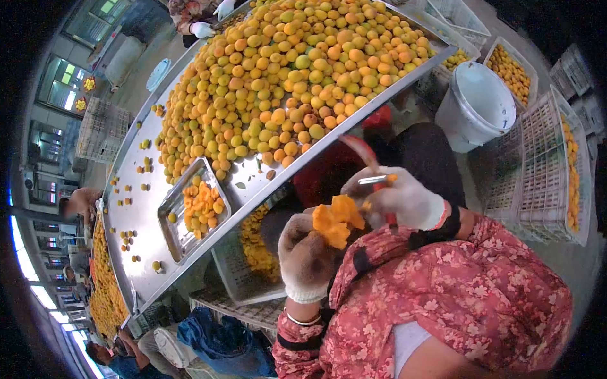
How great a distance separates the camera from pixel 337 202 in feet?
0.74

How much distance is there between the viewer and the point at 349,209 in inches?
9.00

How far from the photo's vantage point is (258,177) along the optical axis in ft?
1.86

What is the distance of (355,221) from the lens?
9.42 inches

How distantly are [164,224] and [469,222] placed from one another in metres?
0.93

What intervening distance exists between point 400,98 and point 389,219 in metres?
0.84

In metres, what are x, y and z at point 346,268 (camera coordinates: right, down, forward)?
(0.093, 0.174, 0.404)

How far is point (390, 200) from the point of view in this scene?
0.20 metres

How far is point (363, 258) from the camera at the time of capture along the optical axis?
0.36 meters

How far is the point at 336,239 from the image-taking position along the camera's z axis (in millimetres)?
226

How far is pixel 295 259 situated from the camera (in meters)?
0.22

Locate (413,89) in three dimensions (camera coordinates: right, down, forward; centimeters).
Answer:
(54.0, -49.8, 76.9)

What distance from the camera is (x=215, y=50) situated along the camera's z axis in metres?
0.45

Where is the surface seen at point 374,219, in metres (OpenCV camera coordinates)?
(0.101, 0.043, 0.267)

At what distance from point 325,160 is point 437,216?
0.48 meters

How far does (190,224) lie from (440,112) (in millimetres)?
1152

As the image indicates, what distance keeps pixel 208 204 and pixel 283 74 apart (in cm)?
47.3
